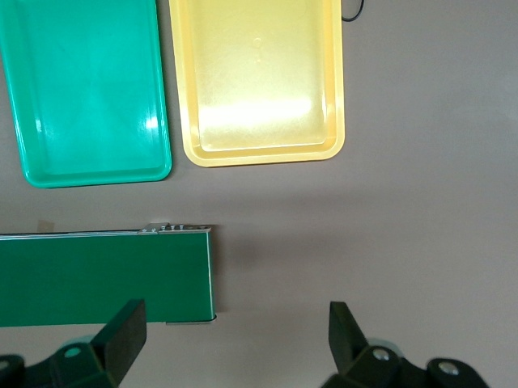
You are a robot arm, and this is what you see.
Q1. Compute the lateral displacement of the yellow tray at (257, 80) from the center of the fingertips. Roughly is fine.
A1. 1 cm to the right

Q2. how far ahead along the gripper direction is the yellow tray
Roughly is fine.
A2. 39 cm

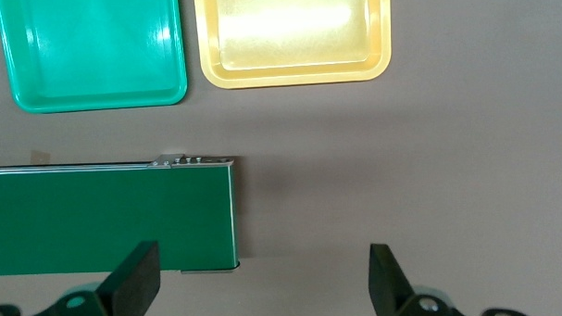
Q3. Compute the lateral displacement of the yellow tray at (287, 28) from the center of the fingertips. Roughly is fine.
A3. 1 cm to the right

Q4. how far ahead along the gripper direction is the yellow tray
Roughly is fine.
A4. 37 cm

